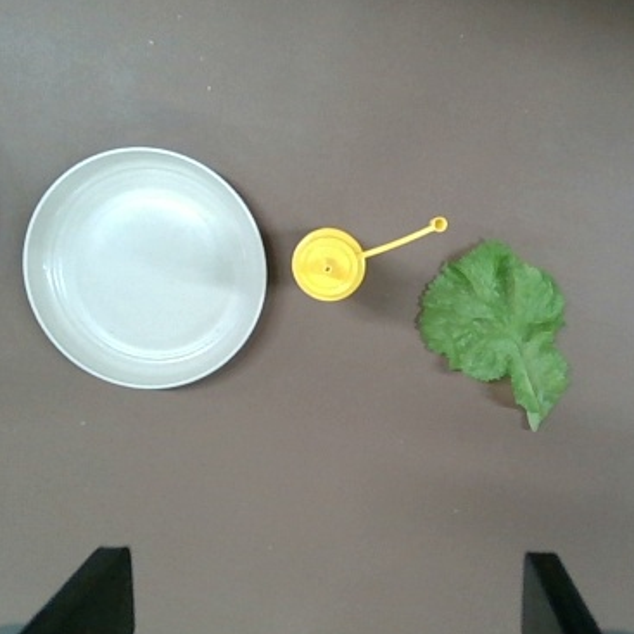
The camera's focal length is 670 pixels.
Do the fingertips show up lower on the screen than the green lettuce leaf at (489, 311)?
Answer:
yes
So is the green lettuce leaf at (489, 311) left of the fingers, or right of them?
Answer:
right
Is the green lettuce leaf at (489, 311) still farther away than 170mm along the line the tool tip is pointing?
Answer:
yes
